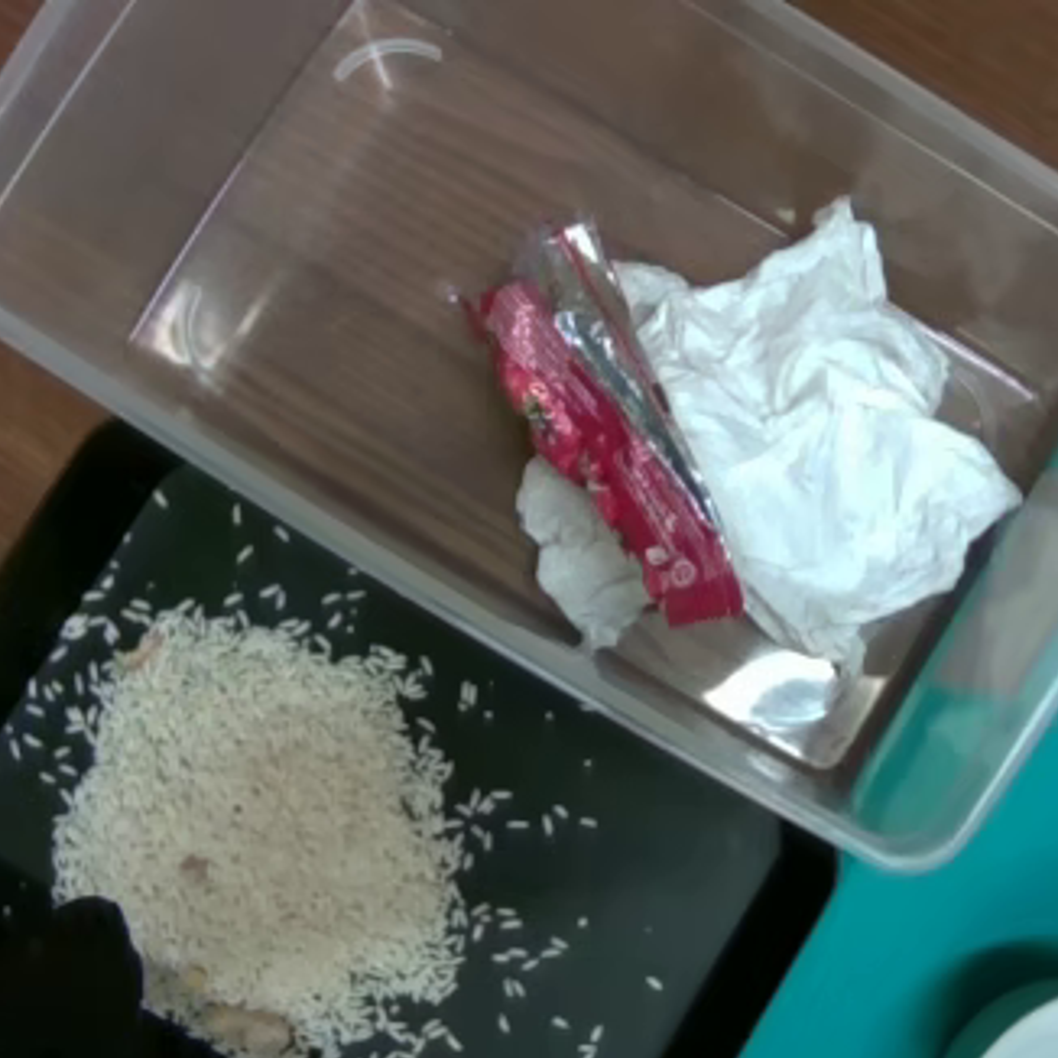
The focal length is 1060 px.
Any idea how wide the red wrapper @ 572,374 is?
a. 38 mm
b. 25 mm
a
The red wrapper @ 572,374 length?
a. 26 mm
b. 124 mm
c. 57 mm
b
